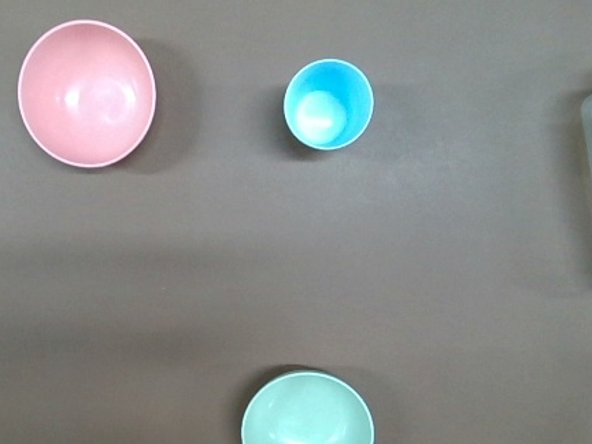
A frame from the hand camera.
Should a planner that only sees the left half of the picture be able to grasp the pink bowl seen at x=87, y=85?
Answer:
yes
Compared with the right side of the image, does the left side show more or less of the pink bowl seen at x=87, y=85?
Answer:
more
